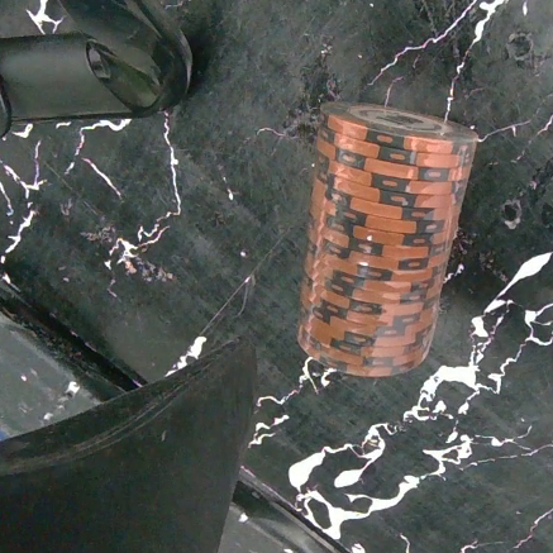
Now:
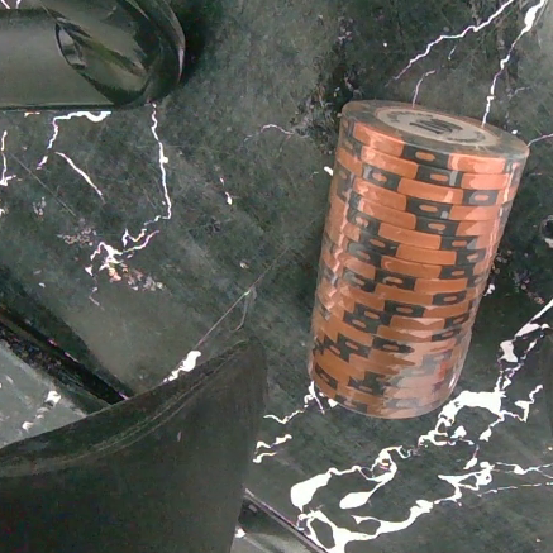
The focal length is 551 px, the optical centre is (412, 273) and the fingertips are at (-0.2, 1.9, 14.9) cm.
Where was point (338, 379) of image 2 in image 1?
[323, 341]
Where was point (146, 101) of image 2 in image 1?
[159, 109]
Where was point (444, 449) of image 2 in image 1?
[427, 424]
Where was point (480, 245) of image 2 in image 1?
[437, 217]
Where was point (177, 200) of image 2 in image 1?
[186, 197]
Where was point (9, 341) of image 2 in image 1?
[36, 332]
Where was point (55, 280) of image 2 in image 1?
[77, 274]
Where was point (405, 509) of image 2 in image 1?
[394, 485]
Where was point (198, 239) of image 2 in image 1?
[203, 232]
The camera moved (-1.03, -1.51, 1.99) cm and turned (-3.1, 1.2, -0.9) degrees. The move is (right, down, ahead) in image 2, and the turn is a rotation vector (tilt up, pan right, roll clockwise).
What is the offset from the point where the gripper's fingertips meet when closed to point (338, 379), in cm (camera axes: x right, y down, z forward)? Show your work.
Same point in image 1: (323, 341)
Lens distortion: small
Without the rotation = (323, 341) rotated by (3.1, -1.2, 0.9) degrees = (311, 310)
Shift in y = 310 - 379 = -69 px
Pixels from centre = 310 - 273 = 37 px
Depth = (focal length * move down - pixels from centre * move ahead) / shift = (551 * (-1.51) - 37 * 1.99) / (-69) = (-832.01 - 73.63) / (-69) = -905.64 / (-69) = 13.1 cm
Right of the camera = (x - centre x) * depth / focal length = (338 - 412) * 13.1 / 551 = -1.8 cm
Down from the camera = (y - centre y) * depth / focal length = (379 - 273) * 13.1 / 551 = 2.5 cm
From the fingertips = (right, down, depth) - fingertips = (-1.8, 2.5, 13.1) - (-0.2, 1.9, 14.9) = (-1.6, 0.6, -1.8) cm
If I closed now, would that point be between the fingertips? yes
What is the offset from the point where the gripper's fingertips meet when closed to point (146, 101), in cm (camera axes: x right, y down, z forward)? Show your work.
Same point in image 1: (159, 109)
Lens distortion: small
Without the rotation = (159, 109) rotated by (3.1, -1.2, 0.9) degrees = (143, 70)
Shift in y = 70 - 101 = -31 px
Pixels from centre = 70 - 273 = -203 px
Depth = (focal length * move down - pixels from centre * move ahead) / shift = (551 * (-1.51) - (-203) * 1.99) / (-31) = (-832.01 - (-403.97)) / (-31) = -428.04 / (-31) = 13.8 cm
Right of the camera = (x - centre x) * depth / focal length = (146 - 412) * 13.8 / 551 = -6.7 cm
Down from the camera = (y - centre y) * depth / focal length = (101 - 273) * 13.8 / 551 = -4.3 cm
From the fingertips = (right, down, depth) - fingertips = (-6.7, -4.3, 13.8) - (-0.2, 1.9, 14.9) = (-6.5, -6.2, -1.1) cm
If I closed now, would that point be between the fingertips? no
